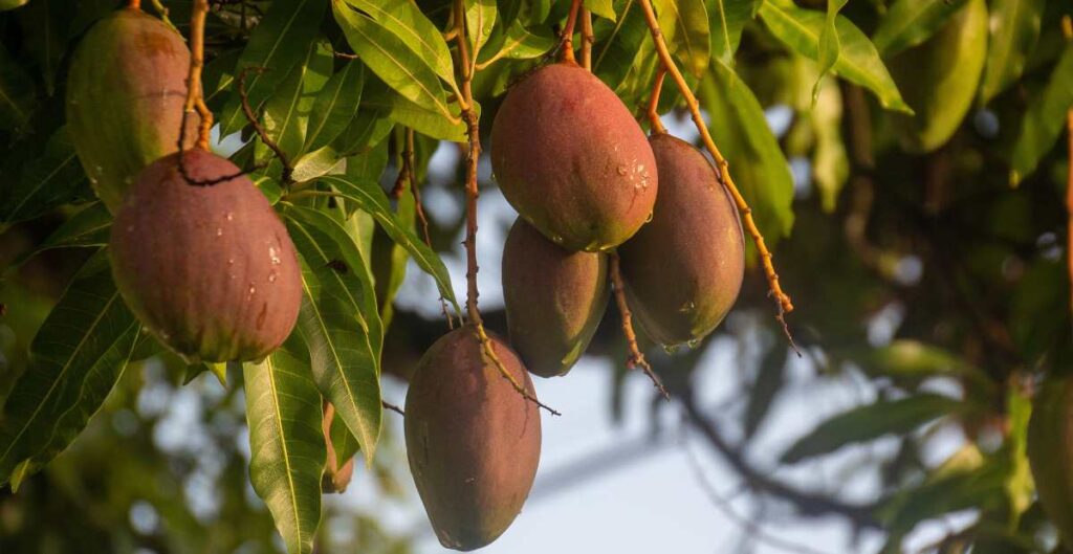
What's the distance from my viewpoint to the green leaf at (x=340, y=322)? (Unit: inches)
49.5
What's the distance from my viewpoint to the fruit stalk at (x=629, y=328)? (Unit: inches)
48.3
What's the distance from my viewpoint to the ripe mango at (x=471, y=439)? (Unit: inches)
47.0
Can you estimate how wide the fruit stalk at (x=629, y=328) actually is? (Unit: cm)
0.5
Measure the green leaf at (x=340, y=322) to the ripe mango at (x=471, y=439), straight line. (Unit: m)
0.112
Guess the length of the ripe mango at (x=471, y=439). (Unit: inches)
4.6
